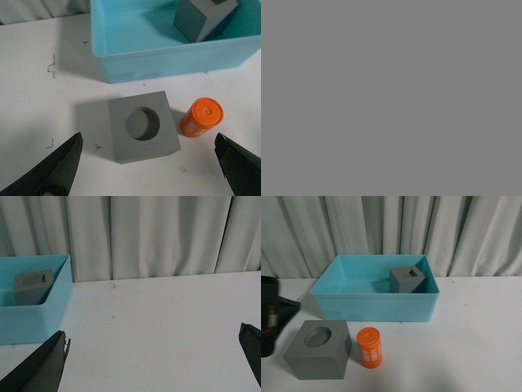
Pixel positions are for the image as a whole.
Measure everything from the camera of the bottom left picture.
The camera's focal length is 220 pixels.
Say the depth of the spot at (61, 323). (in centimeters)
51.5
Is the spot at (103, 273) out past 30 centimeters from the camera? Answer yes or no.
Yes.
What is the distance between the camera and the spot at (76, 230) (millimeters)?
560
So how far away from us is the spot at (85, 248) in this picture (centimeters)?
60.1
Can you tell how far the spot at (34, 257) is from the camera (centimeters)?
58.0
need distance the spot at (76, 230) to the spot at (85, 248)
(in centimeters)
5.8
